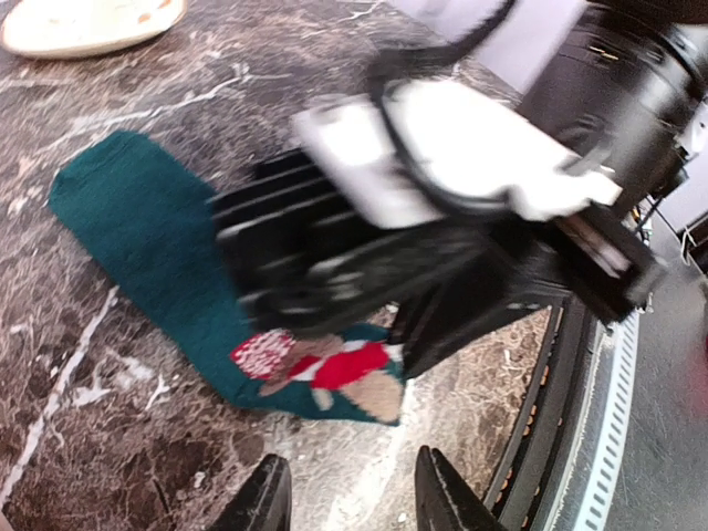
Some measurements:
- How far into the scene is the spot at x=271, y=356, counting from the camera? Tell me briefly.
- Its depth is about 169 mm.
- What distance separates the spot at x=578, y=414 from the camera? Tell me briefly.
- About 239 mm from the camera.
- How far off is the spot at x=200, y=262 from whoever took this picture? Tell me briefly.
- I'd say 195 mm.
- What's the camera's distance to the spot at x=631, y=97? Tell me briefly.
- Around 75 mm.
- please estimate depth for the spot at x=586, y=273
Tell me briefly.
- 87 mm from the camera.
